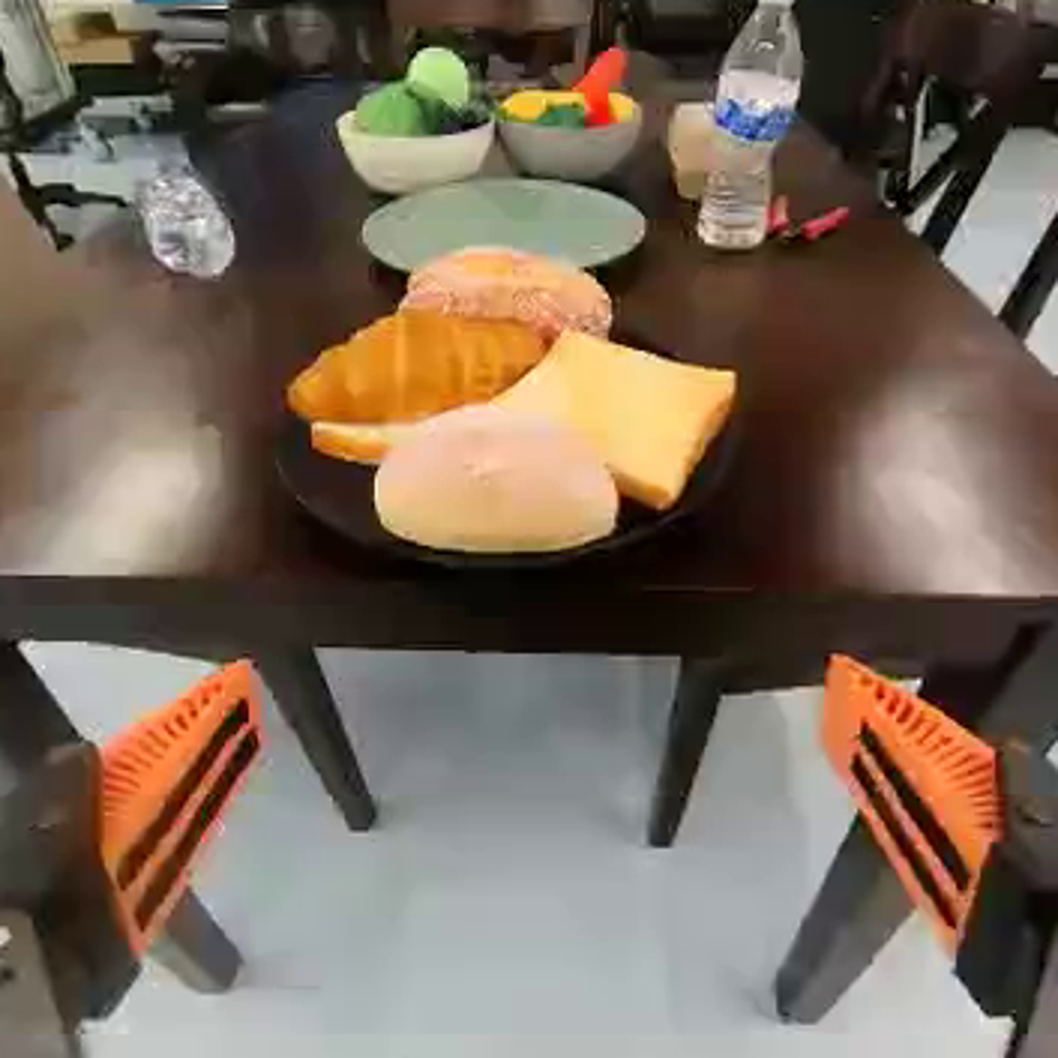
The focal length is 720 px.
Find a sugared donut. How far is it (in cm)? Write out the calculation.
Location: (511, 289)
Endpoints: (416, 271), (610, 312)
Size in the image = sqrt((610 - 416)^2 + (312 - 271)^2) = 198 px
Physical size: about 12.5 cm
Depth = focal length * physical size / size in the image = 720 * 12.5 / 198 = 45.5 cm
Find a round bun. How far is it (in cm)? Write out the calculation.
Location: (496, 484)
Endpoints: (376, 478), (612, 478)
Size in the image = 612 - 376 = 236 px
Physical size: about 10.8 cm
Depth = focal length * physical size / size in the image = 720 * 10.8 / 236 = 32.9 cm
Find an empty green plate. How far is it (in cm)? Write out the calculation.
Location: (505, 226)
Endpoints: (363, 226), (642, 221)
Size in the image = sqrt((642 - 363)^2 + (226 - 221)^2) = 279 px
Physical size: about 25.2 cm
Depth = focal length * physical size / size in the image = 720 * 25.2 / 279 = 65.0 cm
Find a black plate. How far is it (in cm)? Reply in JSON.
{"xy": [340, 502], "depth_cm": 35.4}
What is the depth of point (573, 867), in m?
0.894
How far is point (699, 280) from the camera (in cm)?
58.7
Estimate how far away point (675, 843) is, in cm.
91.6
